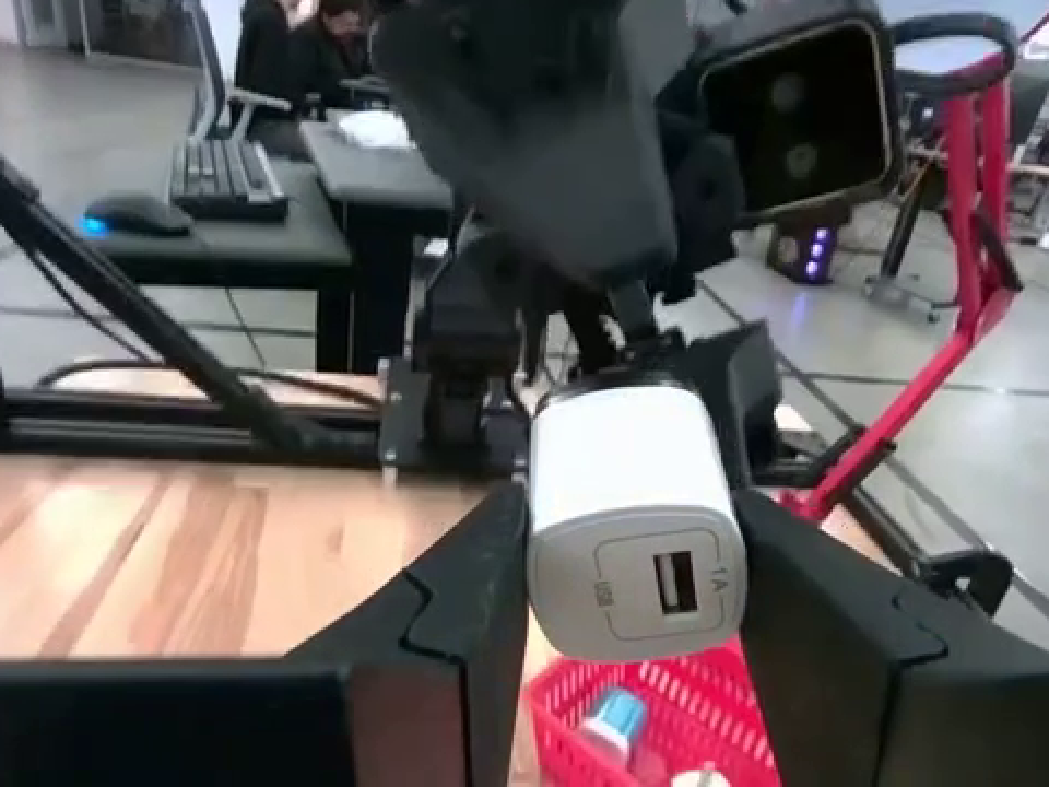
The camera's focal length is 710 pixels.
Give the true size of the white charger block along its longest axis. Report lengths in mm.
Around 38 millimeters long.
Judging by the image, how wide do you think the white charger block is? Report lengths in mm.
Maybe 25 millimeters.
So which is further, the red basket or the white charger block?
That's the red basket.
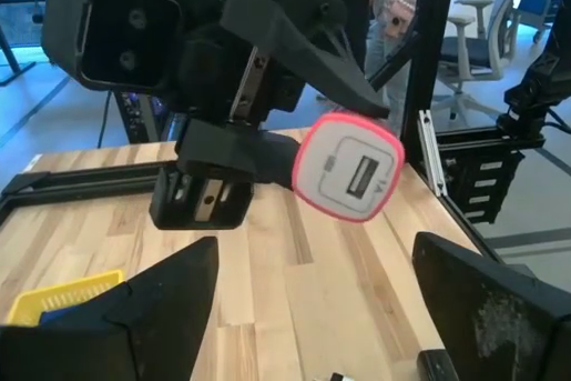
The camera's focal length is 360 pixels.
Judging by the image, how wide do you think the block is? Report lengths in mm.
Maybe 29 millimeters.
